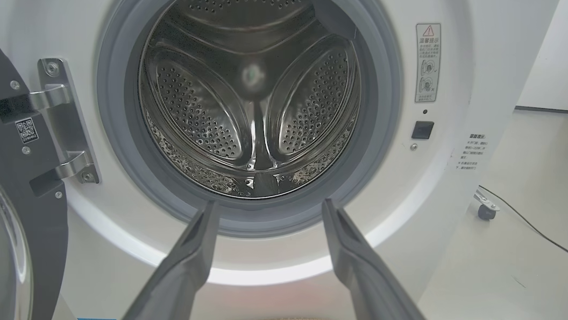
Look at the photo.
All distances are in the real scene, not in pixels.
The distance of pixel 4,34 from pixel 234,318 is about 462mm.
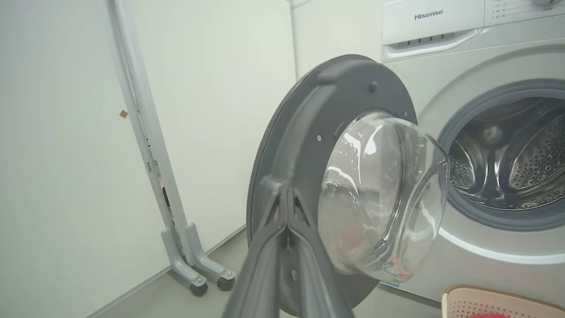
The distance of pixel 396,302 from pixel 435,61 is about 638mm.
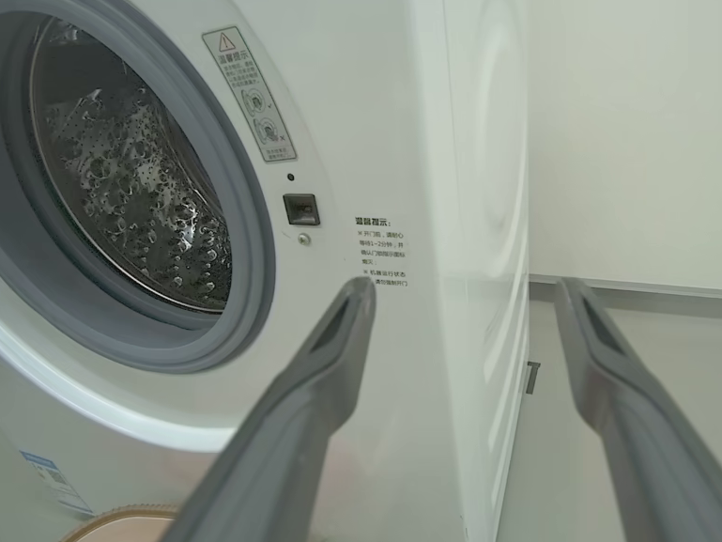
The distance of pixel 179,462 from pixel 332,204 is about 356mm.
